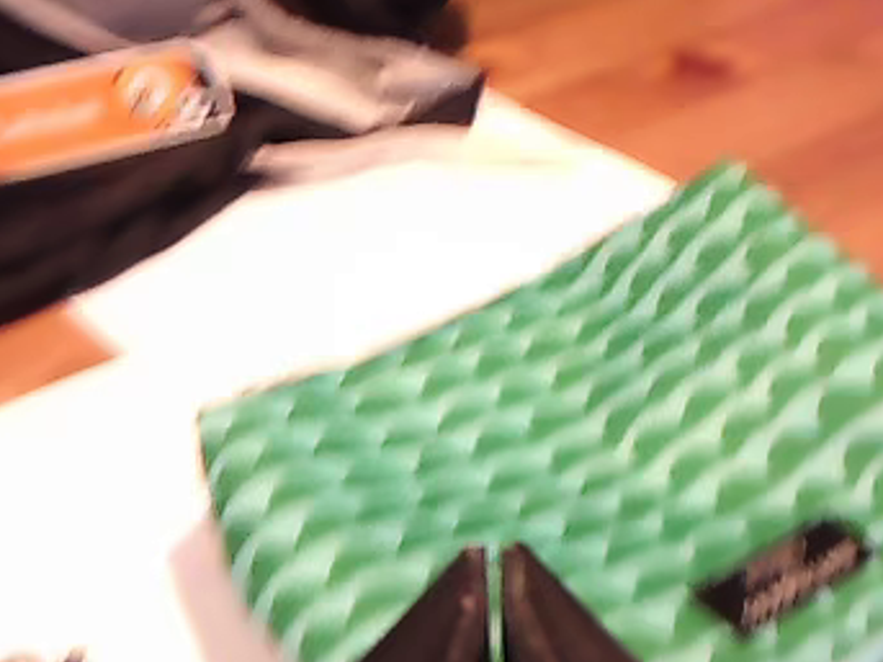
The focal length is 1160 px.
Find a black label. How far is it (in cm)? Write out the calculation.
Pixel: (825, 552)
Endpoints: (770, 549), (800, 603)
Size in the image = sqrt((800 - 770)^2 + (603 - 549)^2) = 62 px
Physical size: about 1.5 cm
Distance from the camera = focal length * physical size / size in the image = 1160 * 1.5 / 62 = 28.1 cm
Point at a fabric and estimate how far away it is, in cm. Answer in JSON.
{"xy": [709, 390], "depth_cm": 33.5}
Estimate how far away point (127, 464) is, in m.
0.347
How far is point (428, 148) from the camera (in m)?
0.471
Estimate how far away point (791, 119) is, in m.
0.503
